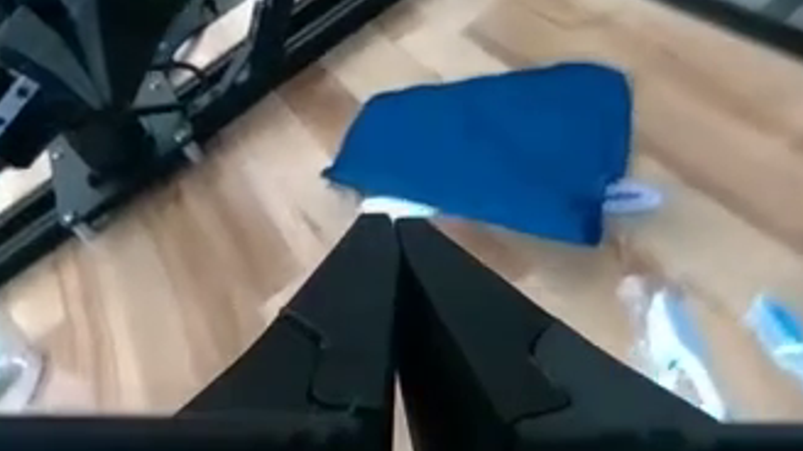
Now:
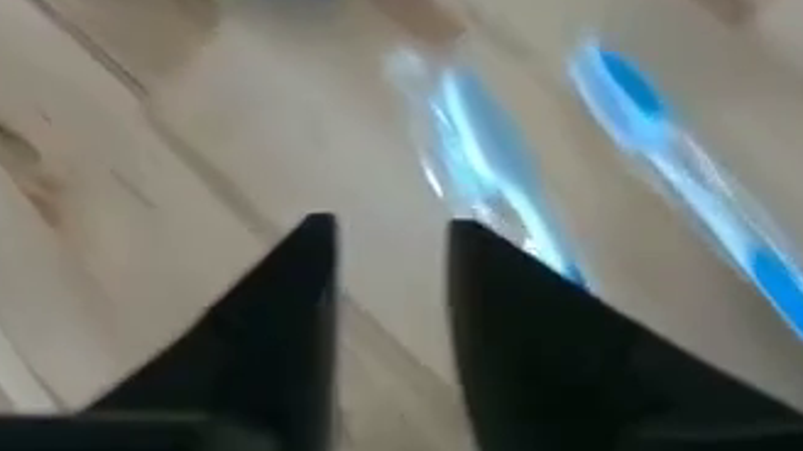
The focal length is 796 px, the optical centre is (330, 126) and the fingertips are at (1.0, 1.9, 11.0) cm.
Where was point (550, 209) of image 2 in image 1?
[718, 382]
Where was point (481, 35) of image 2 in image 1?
[694, 295]
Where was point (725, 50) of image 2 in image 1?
out of view
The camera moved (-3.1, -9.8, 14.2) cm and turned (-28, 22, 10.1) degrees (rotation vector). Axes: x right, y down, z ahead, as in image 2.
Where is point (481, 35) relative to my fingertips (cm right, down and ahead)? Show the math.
Same point in image 1: (694, 295)
Lens distortion: small
With the camera's turn undone = (694, 295) rotated by (28, -22, -10.1) degrees = (356, -140)
Disparity in y = -140 - 35 = -175 px
Pixels from centre = -140 - 126 = -266 px
Depth = (focal length · move down - pixels from centre · move ahead) / disparity = (796 · (-9.8) - (-266) · 14.2) / (-175) = (-7800.8 - (-3777.2)) / (-175) = -4023.6 / (-175) = 23.0 cm
Right of the camera = (x - centre x) · depth / focal length = (481 - 330) · 23.0 / 796 = 4.4 cm
Down from the camera = (y - centre y) · depth / focal length = (35 - 126) · 23.0 / 796 = -2.6 cm
Offset = (right, down, depth) - fingertips = (4.4, -2.6, 23.0) - (1.0, 1.9, 11.0) = (3.4, -4.5, 12.0) cm
If I closed now, would that point be between the fingertips? no
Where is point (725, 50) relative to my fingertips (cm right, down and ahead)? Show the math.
Same point in image 1: out of view, so can't triangulate
Depth by eye ≈ 21.3 cm
Right of the camera = (x - centre x) · depth / focal length = (725 - 330) · 21.3 / 796 = 10.6 cm
Down from the camera = (y - centre y) · depth / focal length = (50 - 126) · 21.3 / 796 = -2.0 cm
Offset = (right, down, depth) - fingertips = (10.6, -2.0, 21.3) - (1.0, 1.9, 11.0) = (9.6, -3.9, 10.3) cm
If I closed now, would that point be between the fingertips? no
